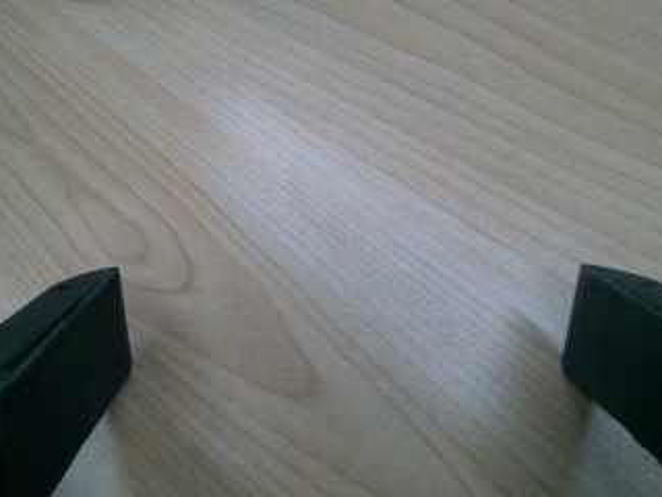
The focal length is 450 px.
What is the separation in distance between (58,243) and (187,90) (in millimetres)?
57

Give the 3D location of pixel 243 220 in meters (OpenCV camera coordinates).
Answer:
(-0.022, -0.007, 0.111)

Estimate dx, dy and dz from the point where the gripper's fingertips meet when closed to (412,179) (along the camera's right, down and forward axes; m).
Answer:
(0.020, -0.025, 0.006)

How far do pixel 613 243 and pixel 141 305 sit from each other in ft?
0.371

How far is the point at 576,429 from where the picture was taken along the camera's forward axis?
93 mm

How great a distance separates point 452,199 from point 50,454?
0.324 feet

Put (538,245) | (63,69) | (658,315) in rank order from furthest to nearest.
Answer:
(63,69) > (538,245) > (658,315)

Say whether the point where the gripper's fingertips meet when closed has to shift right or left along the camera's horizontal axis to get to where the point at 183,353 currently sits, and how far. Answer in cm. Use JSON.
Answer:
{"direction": "left", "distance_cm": 3.3}

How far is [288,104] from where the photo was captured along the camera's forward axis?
0.423 ft

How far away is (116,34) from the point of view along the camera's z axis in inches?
5.51

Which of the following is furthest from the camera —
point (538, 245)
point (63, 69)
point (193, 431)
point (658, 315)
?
point (63, 69)

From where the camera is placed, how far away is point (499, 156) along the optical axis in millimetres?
124

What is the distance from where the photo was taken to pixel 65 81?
12.9 cm

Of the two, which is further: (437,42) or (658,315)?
(437,42)

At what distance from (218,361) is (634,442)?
3.34 inches

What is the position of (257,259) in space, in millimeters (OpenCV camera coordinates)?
(-18, 3, 106)

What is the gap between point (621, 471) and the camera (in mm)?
90

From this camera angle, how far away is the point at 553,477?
0.089 m

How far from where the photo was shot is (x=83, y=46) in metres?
0.137

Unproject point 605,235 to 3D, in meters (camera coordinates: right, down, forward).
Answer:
(0.067, -0.003, 0.114)

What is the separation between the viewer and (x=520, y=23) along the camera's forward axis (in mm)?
149

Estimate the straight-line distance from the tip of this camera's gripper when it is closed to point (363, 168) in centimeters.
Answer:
2.9

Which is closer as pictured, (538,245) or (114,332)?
(114,332)

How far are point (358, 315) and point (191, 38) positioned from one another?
0.341ft

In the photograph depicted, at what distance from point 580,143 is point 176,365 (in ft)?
0.390

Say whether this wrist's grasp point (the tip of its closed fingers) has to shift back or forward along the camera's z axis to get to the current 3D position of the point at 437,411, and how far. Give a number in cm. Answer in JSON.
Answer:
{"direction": "back", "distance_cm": 2.0}

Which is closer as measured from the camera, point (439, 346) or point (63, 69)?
point (439, 346)
